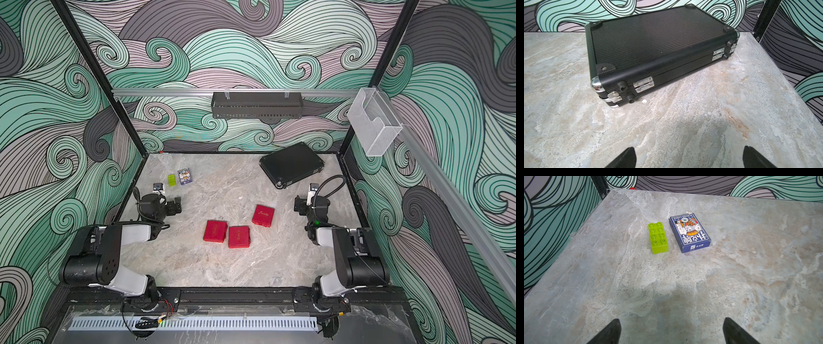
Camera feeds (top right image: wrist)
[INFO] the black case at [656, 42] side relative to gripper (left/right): left
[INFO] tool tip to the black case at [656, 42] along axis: 16.8 cm
